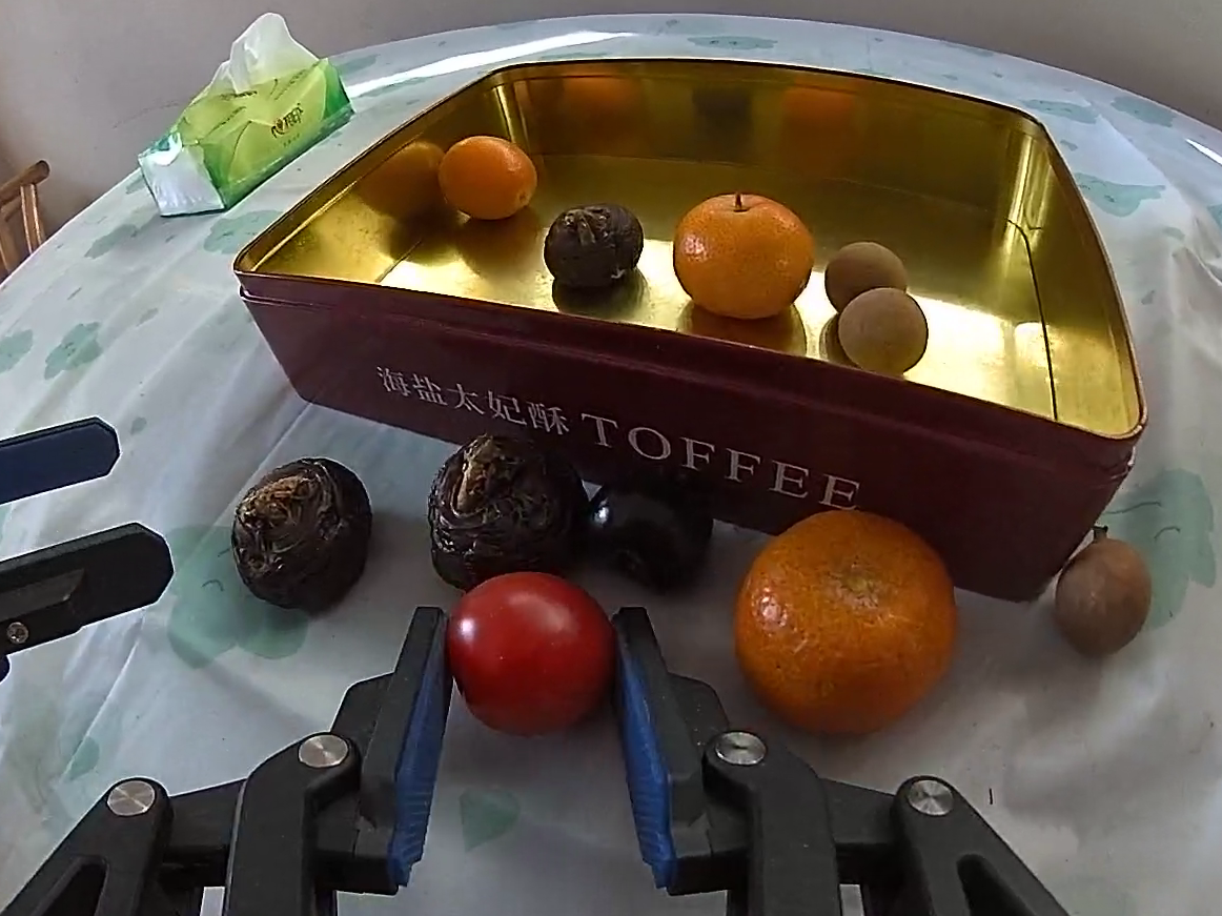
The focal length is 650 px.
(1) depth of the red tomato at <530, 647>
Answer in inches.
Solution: 4.1 in
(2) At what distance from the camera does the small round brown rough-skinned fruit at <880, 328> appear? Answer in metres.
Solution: 0.149 m
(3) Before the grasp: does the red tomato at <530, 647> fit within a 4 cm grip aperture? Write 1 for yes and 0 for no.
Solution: 1
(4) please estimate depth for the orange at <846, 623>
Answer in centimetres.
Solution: 9.2 cm
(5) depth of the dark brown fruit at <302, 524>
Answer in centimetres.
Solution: 14.2 cm
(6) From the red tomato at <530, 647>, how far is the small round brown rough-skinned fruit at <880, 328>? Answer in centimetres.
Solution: 12.1 cm
